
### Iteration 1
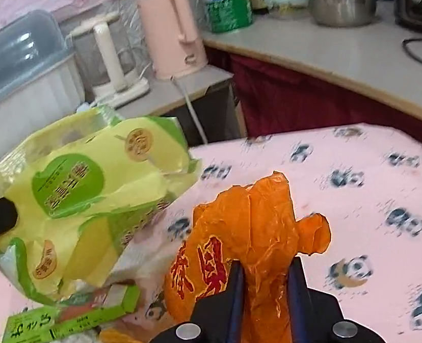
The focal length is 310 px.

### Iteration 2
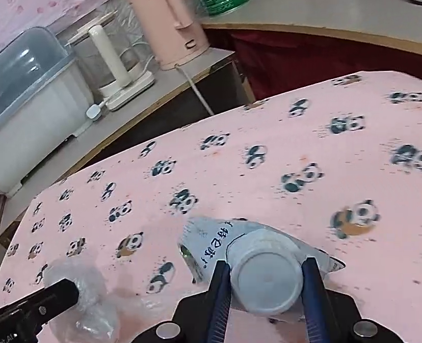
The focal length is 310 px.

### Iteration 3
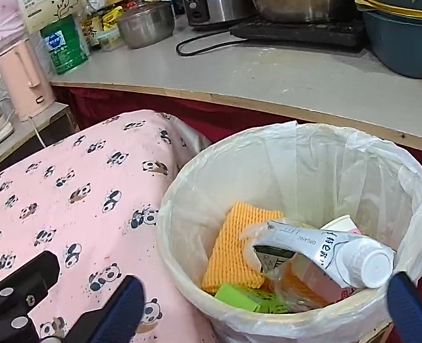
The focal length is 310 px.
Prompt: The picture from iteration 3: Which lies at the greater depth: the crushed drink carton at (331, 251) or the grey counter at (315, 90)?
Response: grey counter

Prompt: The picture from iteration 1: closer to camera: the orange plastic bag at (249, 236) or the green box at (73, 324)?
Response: orange plastic bag

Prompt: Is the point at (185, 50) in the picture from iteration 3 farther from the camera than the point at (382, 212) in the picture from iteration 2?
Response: Yes.

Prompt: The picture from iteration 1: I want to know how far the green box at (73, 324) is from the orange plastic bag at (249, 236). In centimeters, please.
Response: 19.1

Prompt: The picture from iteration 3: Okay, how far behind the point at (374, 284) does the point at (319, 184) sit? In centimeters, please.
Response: 21.0

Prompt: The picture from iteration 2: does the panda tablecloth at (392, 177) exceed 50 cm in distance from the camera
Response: No.

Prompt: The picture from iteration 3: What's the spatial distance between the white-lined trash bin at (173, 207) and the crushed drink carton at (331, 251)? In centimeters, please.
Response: 16.4

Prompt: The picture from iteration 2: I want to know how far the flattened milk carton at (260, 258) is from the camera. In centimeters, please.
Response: 11.3

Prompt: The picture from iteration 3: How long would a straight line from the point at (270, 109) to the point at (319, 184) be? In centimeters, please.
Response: 11.8

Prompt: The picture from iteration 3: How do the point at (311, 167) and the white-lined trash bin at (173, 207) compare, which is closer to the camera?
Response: white-lined trash bin at (173, 207)

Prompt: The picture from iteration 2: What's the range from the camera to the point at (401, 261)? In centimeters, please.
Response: 16.7

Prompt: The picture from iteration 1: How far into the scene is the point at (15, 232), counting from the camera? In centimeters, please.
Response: 15.5

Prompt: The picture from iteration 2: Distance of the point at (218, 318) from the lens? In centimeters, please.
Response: 9.1

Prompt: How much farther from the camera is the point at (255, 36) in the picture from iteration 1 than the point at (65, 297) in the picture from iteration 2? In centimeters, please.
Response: 55.3

